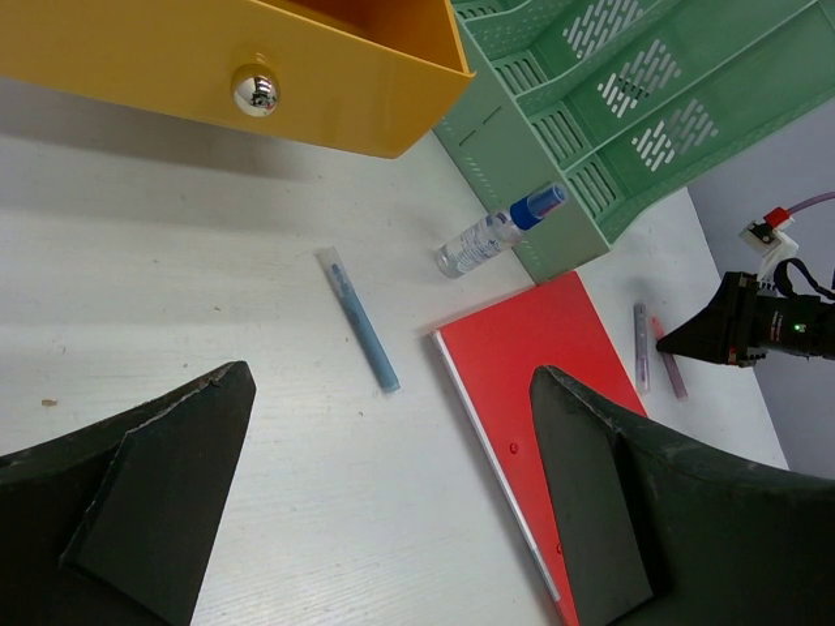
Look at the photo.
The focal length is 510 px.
- If the blue pen at x=337, y=277 and the bottle at x=500, y=231 swapped places, which one would move rightward in the picture, the bottle at x=500, y=231 or the blue pen at x=337, y=277?
- the blue pen
- If a tracker's offset is estimated x minus true x (rightward positive), and it put the estimate on the blue pen at x=337, y=277 when the truth was the red folder at x=549, y=325, is the offset positive or negative?
- negative
